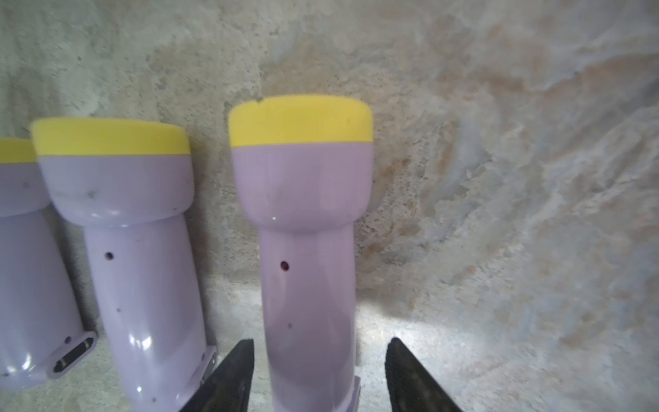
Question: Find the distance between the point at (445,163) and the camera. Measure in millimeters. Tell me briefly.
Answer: The point at (445,163) has a depth from the camera of 90 mm.

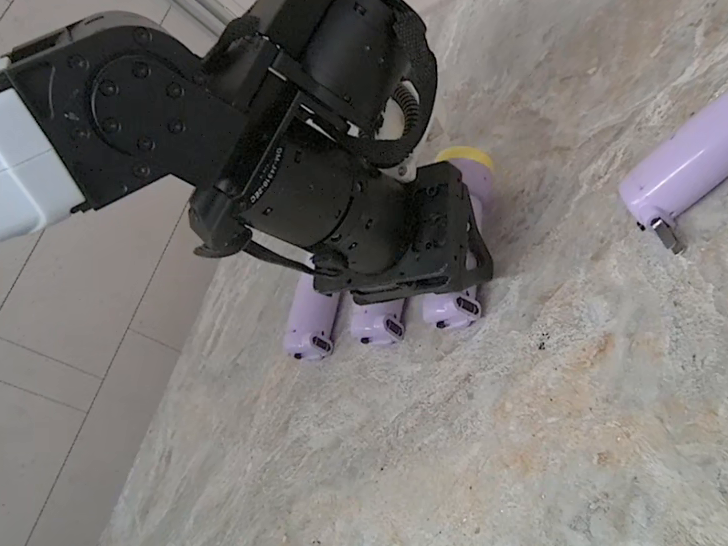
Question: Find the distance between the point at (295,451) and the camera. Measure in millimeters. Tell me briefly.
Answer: The point at (295,451) has a depth from the camera of 549 mm.

